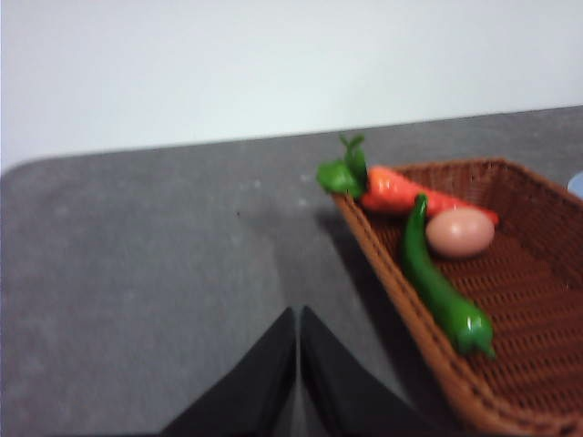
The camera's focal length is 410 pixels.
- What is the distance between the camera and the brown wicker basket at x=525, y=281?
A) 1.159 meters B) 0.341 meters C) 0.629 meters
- B)
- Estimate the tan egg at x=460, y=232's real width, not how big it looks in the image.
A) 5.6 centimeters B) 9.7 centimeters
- A)
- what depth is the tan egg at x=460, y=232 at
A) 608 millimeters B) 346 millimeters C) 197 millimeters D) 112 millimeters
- B)
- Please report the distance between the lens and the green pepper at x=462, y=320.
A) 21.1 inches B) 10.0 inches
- B)
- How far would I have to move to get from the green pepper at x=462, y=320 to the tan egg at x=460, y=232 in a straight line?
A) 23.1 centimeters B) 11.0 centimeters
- B)
